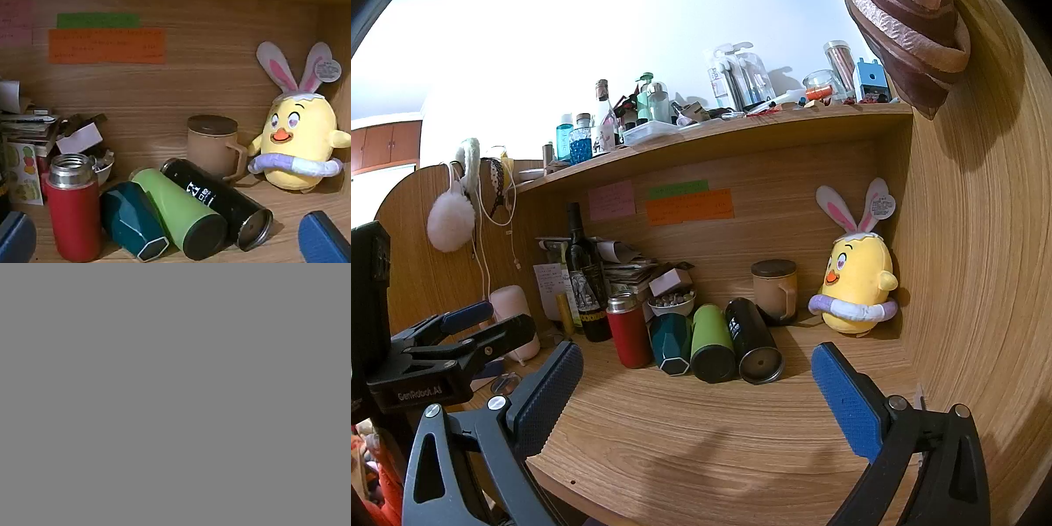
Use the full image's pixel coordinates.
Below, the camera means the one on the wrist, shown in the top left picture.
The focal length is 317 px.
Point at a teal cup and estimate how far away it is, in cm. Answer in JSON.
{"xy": [134, 228], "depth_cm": 35.8}
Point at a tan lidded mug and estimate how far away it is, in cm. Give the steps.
Location: (212, 146)
Edge pixels: (186, 148), (246, 149)
Apparent size = sqrt((246 - 186)**2 + (149 - 148)**2) = 60 px
True size ~ 10.7 cm
Distance from the camera = focal length * true size / apparent size = 317 * 10.7 / 60 = 56.5 cm
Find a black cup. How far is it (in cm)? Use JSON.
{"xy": [217, 203], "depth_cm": 41.2}
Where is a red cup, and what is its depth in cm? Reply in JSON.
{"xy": [74, 209], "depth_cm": 33.1}
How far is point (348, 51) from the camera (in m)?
0.503
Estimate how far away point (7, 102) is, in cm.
42.5
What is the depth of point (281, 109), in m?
0.545
